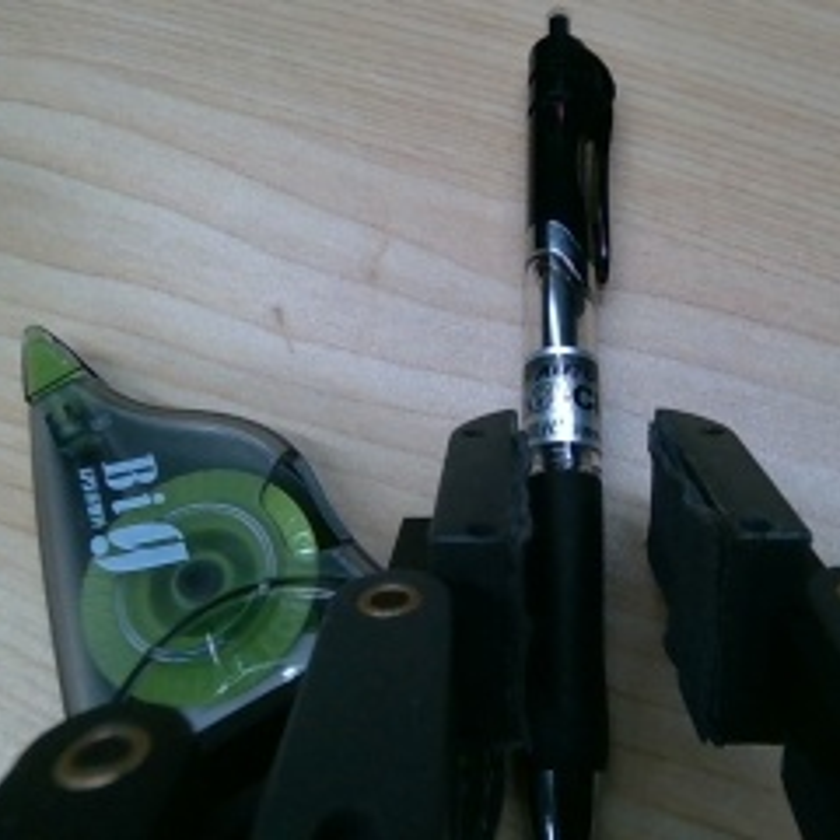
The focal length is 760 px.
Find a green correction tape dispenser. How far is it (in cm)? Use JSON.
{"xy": [201, 551], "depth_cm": 9.6}
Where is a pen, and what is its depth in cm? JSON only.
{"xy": [568, 71], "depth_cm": 12.8}
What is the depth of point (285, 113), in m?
0.148
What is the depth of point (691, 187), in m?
0.140
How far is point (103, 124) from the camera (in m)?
0.148
